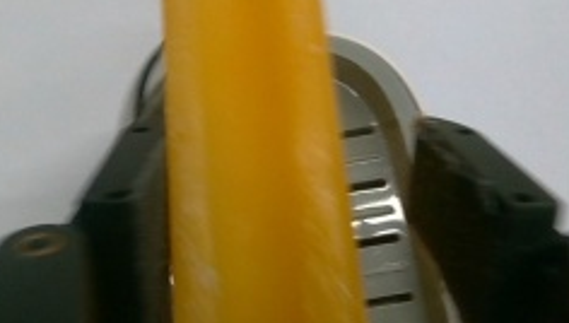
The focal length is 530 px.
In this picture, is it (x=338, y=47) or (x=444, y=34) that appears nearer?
(x=338, y=47)

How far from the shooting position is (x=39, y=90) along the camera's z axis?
184 mm

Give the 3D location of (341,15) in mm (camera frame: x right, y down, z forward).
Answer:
(23, -61, 220)

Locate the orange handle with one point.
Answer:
[266, 242]

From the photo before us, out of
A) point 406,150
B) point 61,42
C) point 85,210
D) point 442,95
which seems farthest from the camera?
point 442,95

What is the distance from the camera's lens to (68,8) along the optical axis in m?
0.196

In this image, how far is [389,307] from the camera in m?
0.143

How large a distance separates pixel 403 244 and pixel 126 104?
110 millimetres

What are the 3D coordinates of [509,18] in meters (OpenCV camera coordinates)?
(0.101, -0.065, 0.240)

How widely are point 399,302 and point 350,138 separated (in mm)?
48

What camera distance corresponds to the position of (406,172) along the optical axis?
146mm

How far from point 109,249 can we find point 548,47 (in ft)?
0.749

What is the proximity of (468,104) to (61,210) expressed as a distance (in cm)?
16.3

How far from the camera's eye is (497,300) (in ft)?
0.263

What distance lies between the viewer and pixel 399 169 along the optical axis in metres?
0.150

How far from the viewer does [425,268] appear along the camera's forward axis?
144 millimetres

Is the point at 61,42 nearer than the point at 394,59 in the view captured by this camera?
Yes

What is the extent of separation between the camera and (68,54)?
0.625 feet
